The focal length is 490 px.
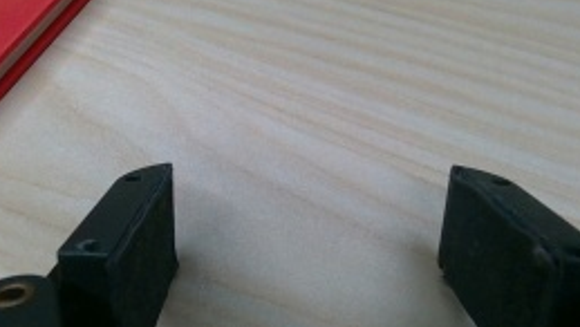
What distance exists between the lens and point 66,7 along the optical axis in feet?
0.471

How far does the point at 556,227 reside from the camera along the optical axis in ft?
0.240

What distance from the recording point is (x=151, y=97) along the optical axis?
130mm

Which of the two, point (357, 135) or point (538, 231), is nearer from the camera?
point (538, 231)

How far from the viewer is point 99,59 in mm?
136

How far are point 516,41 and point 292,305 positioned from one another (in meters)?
0.103

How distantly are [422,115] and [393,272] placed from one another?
45mm

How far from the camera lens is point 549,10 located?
0.506ft

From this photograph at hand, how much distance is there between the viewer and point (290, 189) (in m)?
0.118

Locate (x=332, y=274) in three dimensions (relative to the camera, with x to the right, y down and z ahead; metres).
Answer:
(0.009, 0.024, 0.107)

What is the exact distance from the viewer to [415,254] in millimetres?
111

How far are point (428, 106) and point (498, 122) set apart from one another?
1.8cm

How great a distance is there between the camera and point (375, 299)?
10.5 centimetres

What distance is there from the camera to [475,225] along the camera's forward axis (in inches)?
3.30

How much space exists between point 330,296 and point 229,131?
0.160ft

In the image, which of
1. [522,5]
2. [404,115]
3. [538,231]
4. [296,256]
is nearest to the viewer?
[538,231]

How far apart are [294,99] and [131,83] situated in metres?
0.045

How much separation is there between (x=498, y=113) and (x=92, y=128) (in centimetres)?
10.7

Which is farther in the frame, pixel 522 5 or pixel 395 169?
pixel 522 5

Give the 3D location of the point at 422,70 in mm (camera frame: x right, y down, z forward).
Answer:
(37, -26, 139)

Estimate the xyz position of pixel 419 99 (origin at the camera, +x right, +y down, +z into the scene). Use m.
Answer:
(0.035, -0.017, 0.134)

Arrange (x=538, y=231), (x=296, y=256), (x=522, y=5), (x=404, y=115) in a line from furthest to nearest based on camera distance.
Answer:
(x=522, y=5) → (x=404, y=115) → (x=296, y=256) → (x=538, y=231)

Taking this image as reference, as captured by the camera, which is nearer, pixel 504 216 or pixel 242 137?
pixel 504 216
